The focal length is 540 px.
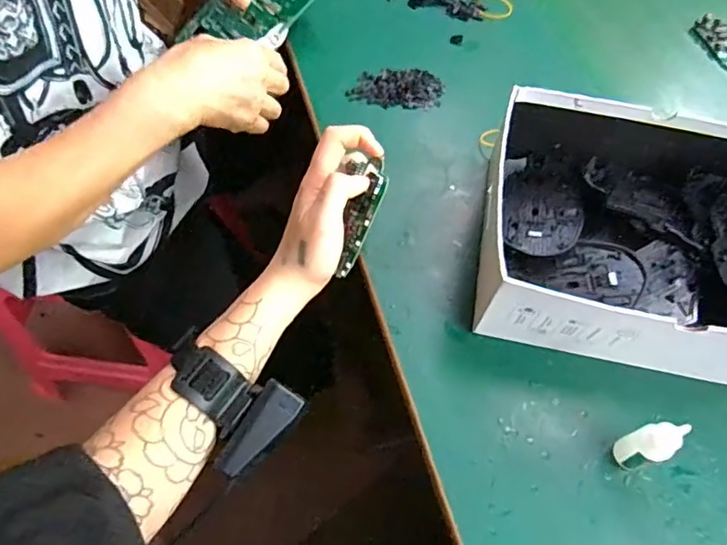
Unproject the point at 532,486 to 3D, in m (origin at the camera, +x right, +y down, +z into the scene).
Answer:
(0.115, 0.144, 0.374)

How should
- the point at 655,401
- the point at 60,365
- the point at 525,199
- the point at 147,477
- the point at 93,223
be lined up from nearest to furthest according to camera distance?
the point at 147,477, the point at 655,401, the point at 525,199, the point at 93,223, the point at 60,365

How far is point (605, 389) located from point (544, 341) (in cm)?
6.0

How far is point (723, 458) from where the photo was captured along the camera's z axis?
387 mm

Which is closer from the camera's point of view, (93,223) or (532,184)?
(532,184)

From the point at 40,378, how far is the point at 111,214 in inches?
22.13

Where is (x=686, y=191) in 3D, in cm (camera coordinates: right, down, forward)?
(27.4, -6.9, 45.0)

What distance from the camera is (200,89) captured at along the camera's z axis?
44.9cm

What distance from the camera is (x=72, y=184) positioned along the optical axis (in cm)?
43.0

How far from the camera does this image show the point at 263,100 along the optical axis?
0.493 meters

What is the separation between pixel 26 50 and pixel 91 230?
0.687 feet

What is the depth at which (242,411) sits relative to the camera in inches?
15.42

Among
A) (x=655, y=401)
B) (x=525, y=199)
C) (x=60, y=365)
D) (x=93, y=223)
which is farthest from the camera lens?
(x=60, y=365)

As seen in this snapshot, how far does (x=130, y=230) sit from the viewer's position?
63.0 centimetres

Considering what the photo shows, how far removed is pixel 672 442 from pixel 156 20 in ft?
3.206

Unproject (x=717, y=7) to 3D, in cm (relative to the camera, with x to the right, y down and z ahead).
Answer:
(48.0, -35.9, 70.4)

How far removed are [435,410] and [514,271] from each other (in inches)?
5.11

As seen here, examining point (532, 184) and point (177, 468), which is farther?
point (532, 184)

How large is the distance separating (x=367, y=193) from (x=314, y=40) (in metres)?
0.254

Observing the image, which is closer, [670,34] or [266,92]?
[266,92]

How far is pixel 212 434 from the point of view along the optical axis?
0.386m

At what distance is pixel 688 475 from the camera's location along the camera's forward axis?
38.2cm

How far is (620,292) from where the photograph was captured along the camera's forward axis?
1.327ft
